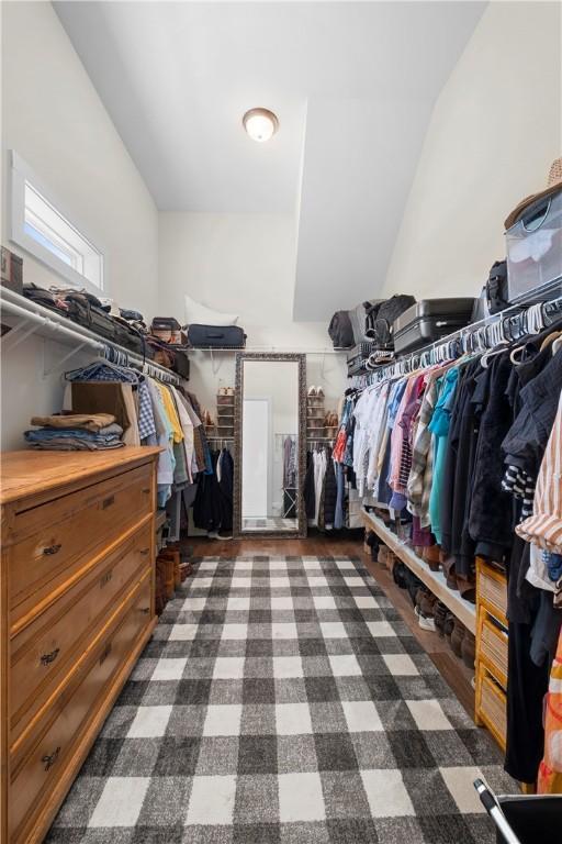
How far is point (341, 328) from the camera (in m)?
3.434
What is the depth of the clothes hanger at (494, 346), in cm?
134.1
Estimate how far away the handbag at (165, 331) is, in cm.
317.6
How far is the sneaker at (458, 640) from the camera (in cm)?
164.4
